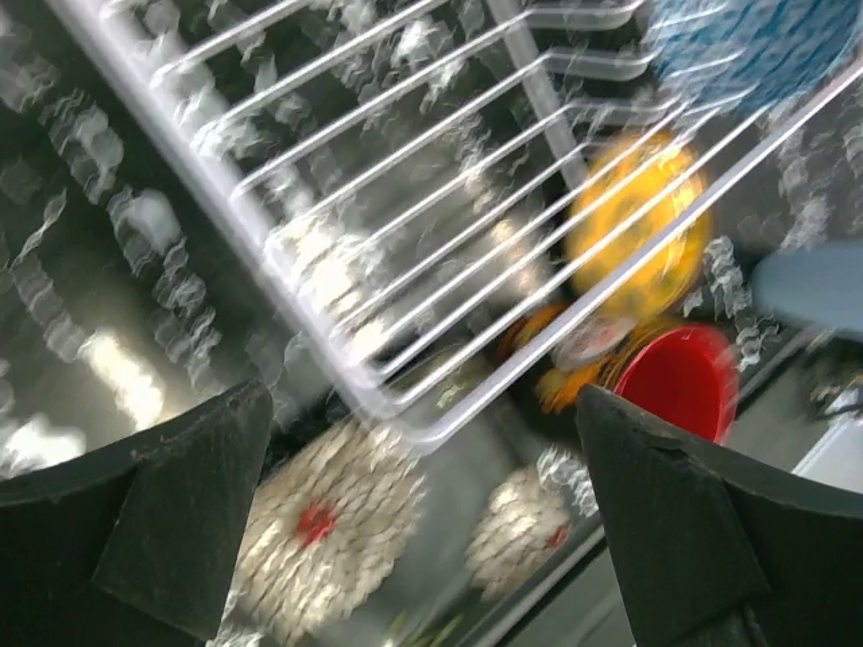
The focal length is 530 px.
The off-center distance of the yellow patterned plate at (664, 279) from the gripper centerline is 189 millimetres right.
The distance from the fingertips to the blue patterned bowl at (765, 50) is 330 millimetres.
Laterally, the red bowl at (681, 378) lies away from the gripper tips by 163 millimetres right.
